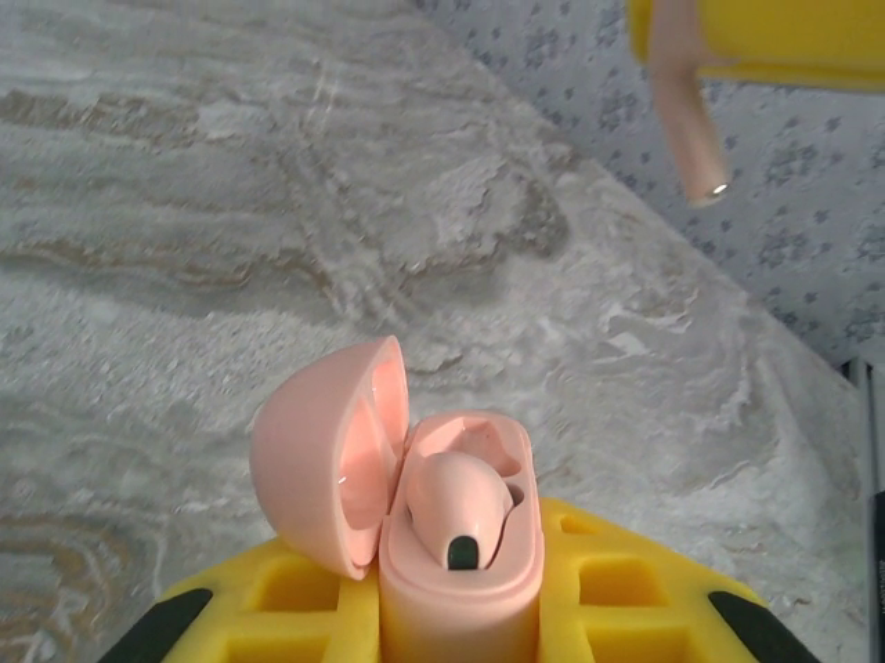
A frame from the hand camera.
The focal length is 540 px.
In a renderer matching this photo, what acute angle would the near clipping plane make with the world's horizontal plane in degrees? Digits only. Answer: 48
